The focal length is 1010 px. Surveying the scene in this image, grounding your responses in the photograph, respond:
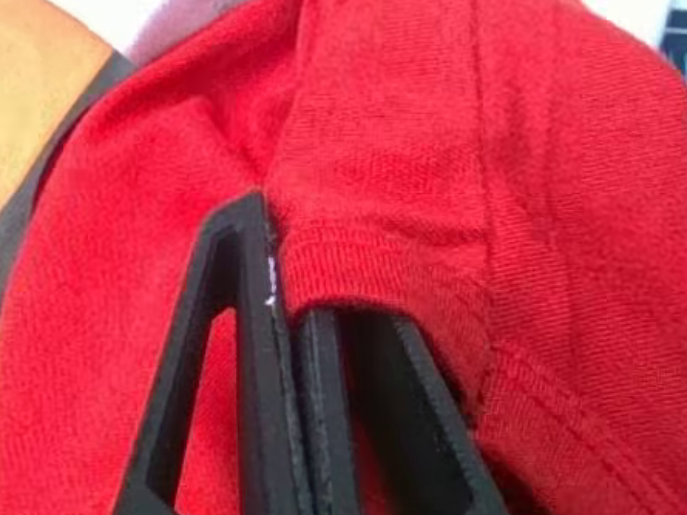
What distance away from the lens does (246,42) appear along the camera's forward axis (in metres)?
0.165

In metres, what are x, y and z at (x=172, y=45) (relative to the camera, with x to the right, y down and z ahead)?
(-0.029, -0.036, 0.168)

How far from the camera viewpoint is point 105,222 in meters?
0.152

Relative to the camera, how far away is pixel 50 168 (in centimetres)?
16.5

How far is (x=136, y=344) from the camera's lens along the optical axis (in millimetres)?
138

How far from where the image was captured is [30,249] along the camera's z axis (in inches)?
6.05

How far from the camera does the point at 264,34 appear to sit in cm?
16.6

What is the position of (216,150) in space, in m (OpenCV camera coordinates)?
(-0.020, -0.017, 0.158)

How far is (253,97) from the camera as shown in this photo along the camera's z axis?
0.165 meters

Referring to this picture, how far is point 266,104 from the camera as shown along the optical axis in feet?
0.536

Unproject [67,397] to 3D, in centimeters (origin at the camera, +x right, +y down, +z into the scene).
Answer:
(-3.9, 2.0, 13.9)

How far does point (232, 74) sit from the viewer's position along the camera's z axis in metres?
0.165
